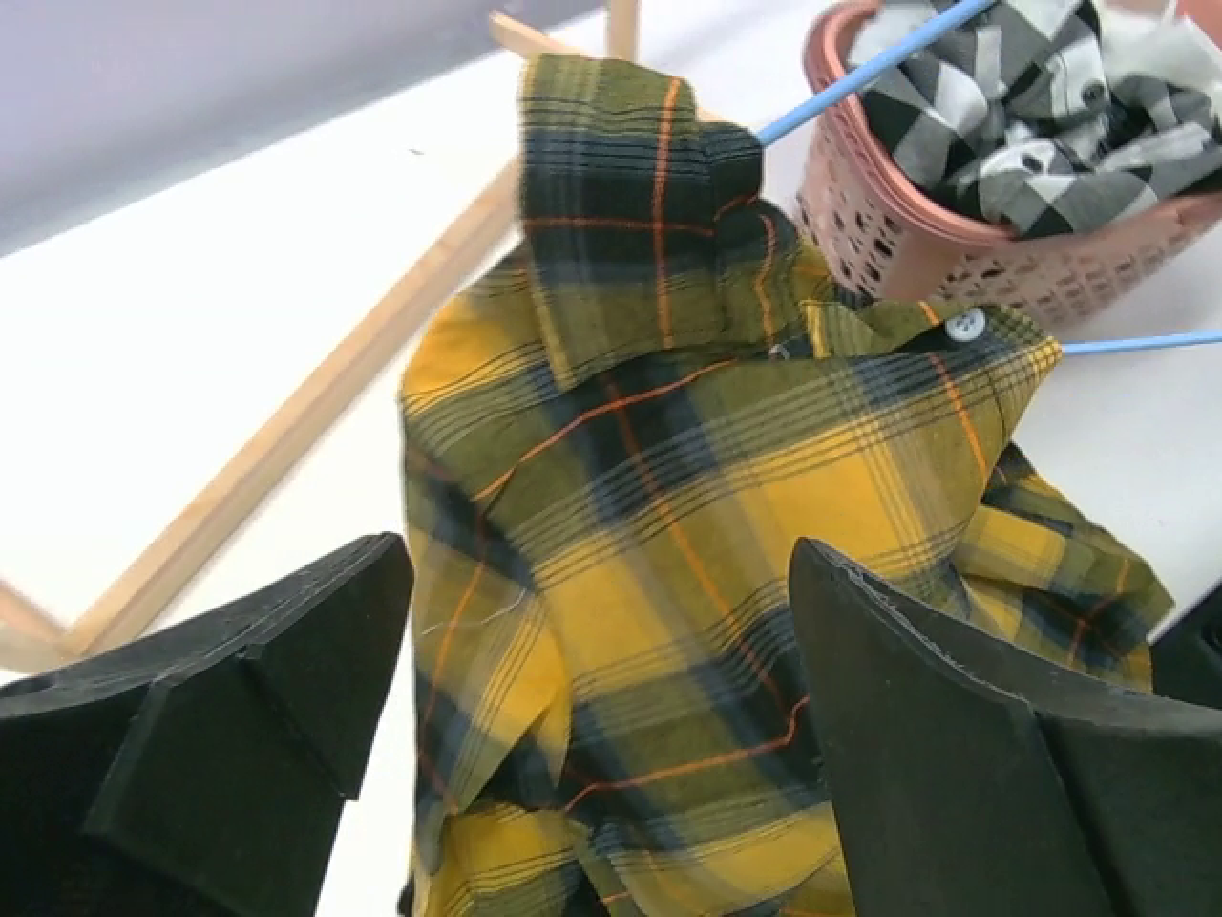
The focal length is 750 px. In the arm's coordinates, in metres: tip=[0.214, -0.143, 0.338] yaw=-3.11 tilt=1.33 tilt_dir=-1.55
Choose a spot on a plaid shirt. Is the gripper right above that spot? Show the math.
Plaid shirt: pixel (655, 402)
Going straight down, the gripper lands at: (593, 675)
Error right in the picture: about 0.019 m
Error up in the picture: about 0.080 m
Picture right, in the arm's axes = (cos(yaw), sin(yaw)) = (cos(-3.11), sin(-3.11)) = (-1.000, -0.032)
Picture up, in the arm's axes = (-sin(yaw), cos(yaw)) = (0.032, -1.000)
Move = error right * picture right + error up * picture up = 0.019 * (-1.000, -0.032) + 0.080 * (0.032, -1.000) = (-0.016, -0.081) m
Goal = tip + move = (0.214, -0.143) + (-0.016, -0.081) = (0.198, -0.224) m
Distance to move = sqrt((-0.016)^2 + (-0.081)^2) = 0.083 m
Lined up (within 0.02 m)? 0.083 >= 0.02, so no
